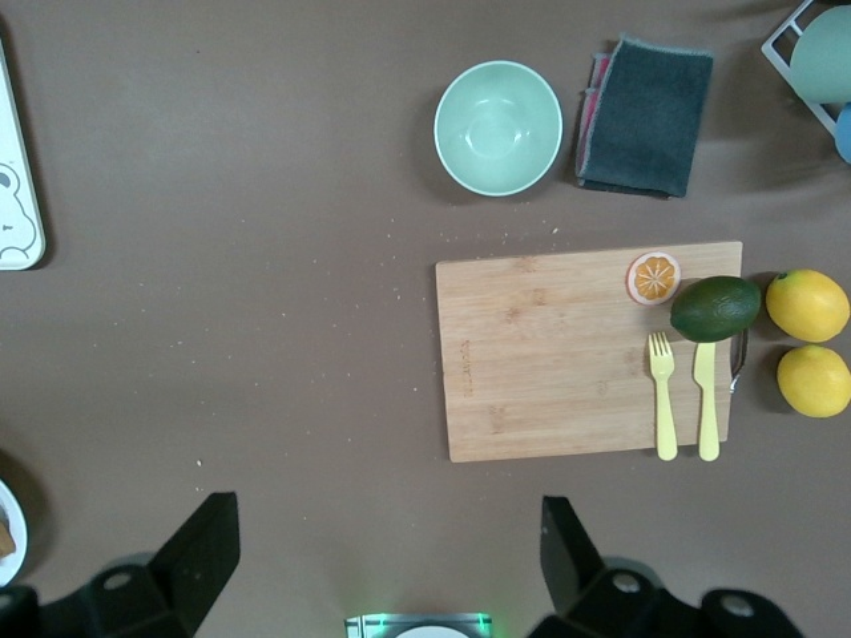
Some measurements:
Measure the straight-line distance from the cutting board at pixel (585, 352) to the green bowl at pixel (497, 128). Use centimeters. approximately 25.9cm
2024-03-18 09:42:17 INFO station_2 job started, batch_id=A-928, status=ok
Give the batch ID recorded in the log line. The batch ID is A-928.
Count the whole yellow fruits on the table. There are two whole yellow fruits.
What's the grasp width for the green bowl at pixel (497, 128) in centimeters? approximately 12.0cm
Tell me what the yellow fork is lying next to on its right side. The yellow fork is lying next to a yellow knife.
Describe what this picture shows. A brownish-grey tabletop seen from above holds a wooden cutting board with a fork, a knife, a citrus slice and an avocado, near yellow fruits, a mint-green bowl and folded cloths, with black gripper parts at the bottom edge.
